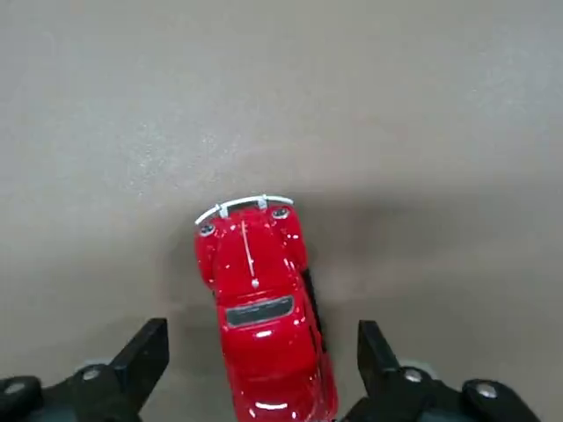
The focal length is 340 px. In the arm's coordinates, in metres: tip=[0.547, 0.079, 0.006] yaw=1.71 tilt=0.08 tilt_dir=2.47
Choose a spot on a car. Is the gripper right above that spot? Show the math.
Car: pixel (261, 318)
Spot straight below the gripper: (264, 326)
Error right in the image ≈ -0.001 m
Error up in the image ≈ 0.015 m
Image right, in the arm's axes = (cos(yaw), sin(yaw)) = (cos(1.71), sin(1.71)) = (-0.139, 0.990)
Image up, in the arm's axes = (-sin(yaw), cos(yaw)) = (-0.990, -0.139)
Move = error right · image right + error up · image up = -0.001 · (-0.139, 0.990) + 0.015 · (-0.990, -0.139) = (-0.015, -0.003) m
Target = tip + move = (0.547, 0.079) + (-0.015, -0.003) = (0.532, 0.076) m
Length of the move = √((-0.015)² + (-0.003)²) = 0.015 m
Lined up (within 0.02 m)? 0.015 < 0.02, so yes
